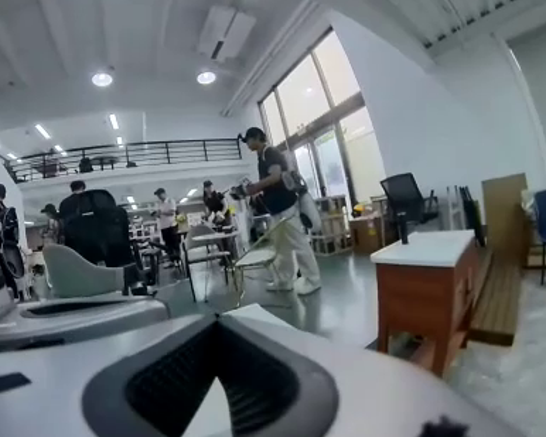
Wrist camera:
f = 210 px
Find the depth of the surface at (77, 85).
3.88 metres
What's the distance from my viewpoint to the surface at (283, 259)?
2.04 metres
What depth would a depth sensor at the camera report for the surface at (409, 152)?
3.08 metres
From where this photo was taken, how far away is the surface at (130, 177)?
4.96 metres
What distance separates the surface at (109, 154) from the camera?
5.06 metres
